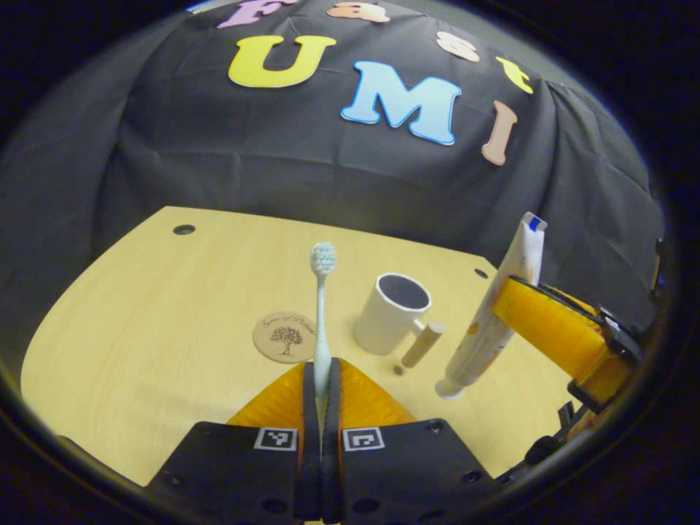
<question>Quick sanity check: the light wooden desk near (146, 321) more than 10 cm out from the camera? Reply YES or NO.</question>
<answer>YES</answer>
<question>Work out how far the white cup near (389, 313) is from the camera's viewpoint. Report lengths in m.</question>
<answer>0.270 m</answer>
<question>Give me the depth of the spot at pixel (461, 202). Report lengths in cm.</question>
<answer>81.6 cm</answer>
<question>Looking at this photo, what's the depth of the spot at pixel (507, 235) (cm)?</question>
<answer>89.9 cm</answer>
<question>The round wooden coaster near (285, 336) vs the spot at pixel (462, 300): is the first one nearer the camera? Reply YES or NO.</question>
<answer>YES</answer>
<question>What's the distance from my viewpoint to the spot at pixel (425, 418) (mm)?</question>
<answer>211 mm</answer>
